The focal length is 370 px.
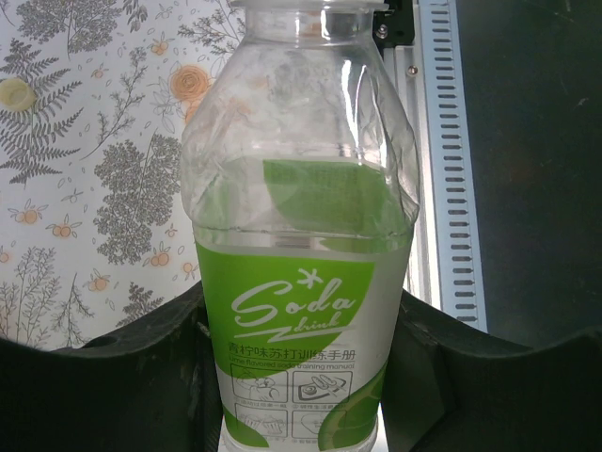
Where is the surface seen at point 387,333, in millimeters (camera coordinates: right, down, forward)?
(23, 27, 92)

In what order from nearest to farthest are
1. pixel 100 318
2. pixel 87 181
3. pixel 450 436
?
pixel 450 436 → pixel 100 318 → pixel 87 181

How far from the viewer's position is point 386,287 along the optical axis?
0.083 meters

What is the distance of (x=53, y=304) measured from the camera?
328mm

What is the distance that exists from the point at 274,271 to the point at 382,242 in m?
0.024

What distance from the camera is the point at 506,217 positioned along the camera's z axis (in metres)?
0.353

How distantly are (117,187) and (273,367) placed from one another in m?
0.315

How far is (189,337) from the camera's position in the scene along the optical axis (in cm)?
8.8

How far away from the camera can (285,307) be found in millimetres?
83

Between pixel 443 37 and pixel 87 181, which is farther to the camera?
pixel 443 37

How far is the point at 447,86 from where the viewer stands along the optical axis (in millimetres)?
378

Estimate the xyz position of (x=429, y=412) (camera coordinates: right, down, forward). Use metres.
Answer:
(0.027, 0.038, 0.074)

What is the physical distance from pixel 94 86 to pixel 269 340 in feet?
1.262

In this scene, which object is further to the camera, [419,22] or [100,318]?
[419,22]

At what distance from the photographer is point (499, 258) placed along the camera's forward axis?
0.345 metres

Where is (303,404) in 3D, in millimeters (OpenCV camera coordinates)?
(2, 47, 98)

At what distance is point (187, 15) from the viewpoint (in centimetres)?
38.8

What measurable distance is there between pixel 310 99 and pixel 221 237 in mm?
34

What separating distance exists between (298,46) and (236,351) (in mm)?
71

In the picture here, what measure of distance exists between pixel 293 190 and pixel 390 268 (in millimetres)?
28

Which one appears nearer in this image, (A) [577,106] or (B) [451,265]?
(B) [451,265]

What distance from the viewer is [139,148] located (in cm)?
35.8

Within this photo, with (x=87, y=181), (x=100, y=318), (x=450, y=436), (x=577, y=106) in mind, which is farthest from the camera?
(x=577, y=106)
